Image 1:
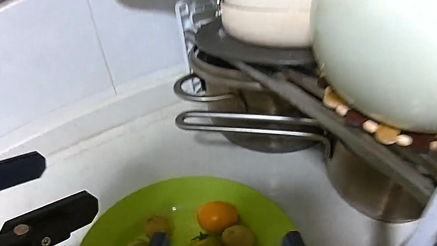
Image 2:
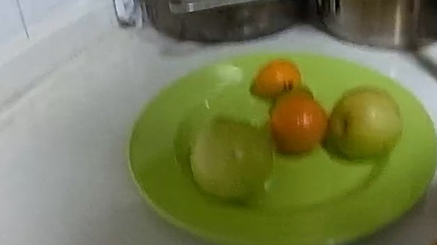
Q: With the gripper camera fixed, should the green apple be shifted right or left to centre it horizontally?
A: left
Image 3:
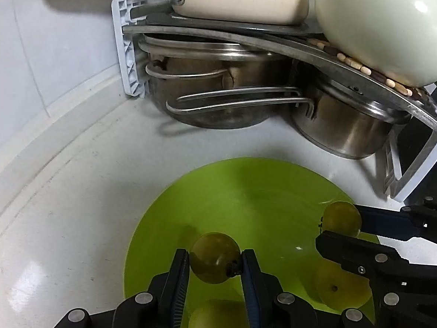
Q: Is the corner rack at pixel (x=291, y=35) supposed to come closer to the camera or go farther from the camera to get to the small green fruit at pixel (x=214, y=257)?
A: closer
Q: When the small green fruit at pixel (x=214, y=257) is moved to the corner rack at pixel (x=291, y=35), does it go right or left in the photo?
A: right
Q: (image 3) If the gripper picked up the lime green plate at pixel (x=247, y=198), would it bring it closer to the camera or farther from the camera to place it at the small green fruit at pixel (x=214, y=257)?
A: closer
